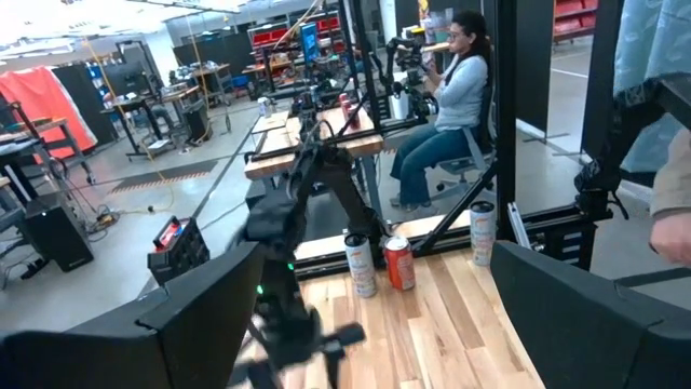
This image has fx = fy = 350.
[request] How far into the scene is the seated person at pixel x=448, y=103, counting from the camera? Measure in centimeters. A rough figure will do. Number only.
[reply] 200
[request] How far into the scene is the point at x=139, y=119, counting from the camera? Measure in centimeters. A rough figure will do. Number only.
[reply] 582
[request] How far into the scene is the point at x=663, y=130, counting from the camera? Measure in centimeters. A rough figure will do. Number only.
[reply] 203
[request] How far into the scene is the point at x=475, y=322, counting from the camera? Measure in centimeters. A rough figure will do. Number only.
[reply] 72
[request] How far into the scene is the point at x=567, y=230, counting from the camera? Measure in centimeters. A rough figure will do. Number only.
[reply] 93
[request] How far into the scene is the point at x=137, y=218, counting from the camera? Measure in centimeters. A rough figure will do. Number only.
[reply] 371
